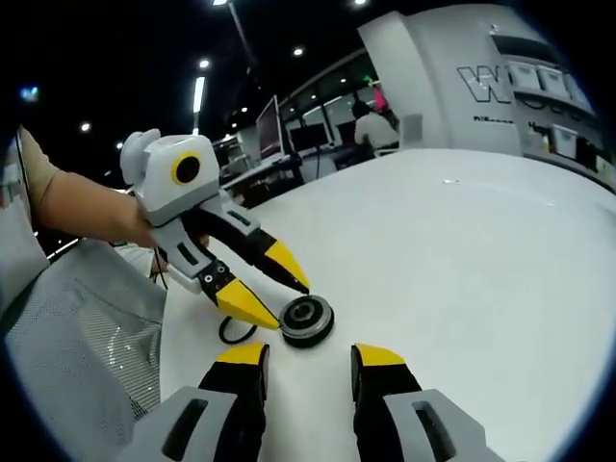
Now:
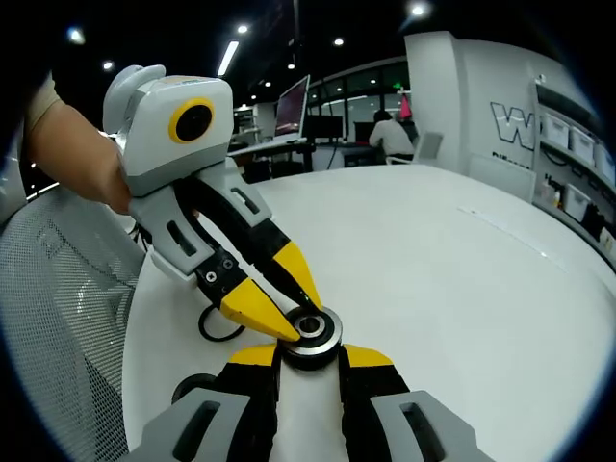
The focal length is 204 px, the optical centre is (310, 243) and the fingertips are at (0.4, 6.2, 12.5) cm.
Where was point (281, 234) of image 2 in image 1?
[269, 236]
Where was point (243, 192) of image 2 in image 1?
[237, 213]
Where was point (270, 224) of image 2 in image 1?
[260, 231]
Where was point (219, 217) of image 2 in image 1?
[223, 235]
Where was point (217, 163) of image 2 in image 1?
[213, 195]
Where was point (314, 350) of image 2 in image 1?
[306, 330]
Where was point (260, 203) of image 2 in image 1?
[250, 218]
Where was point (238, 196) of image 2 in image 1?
[233, 216]
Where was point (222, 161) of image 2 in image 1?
[217, 193]
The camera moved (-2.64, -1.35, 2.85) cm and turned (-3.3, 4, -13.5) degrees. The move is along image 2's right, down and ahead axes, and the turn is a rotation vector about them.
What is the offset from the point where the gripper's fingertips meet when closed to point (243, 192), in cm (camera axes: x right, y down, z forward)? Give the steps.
Match in image 1: (237, 213)
Lens distortion: too large to triangulate
Depth ≈ 13.4 cm
Right of the camera ≈ -4.7 cm
Down from the camera ≈ -3.5 cm
Offset = (right, down, depth) - fingertips = (-4.7, -3.5, 13.4) - (0.4, 6.2, 12.5) = (-5.1, -9.7, 0.9) cm
Between the fingers? no
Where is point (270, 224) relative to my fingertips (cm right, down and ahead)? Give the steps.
Match in image 1: (260, 231)
Lens distortion: too large to triangulate
Depth ≈ 13.1 cm
Right of the camera = (x - centre x) * depth / focal length = (270 - 310) * 13.1 / 204 = -2.6 cm
Down from the camera = (y - centre y) * depth / focal length = (224 - 243) * 13.1 / 204 = -1.2 cm
Offset = (right, down, depth) - fingertips = (-2.6, -1.2, 13.1) - (0.4, 6.2, 12.5) = (-3.0, -7.4, 0.6) cm
Between the fingers? no
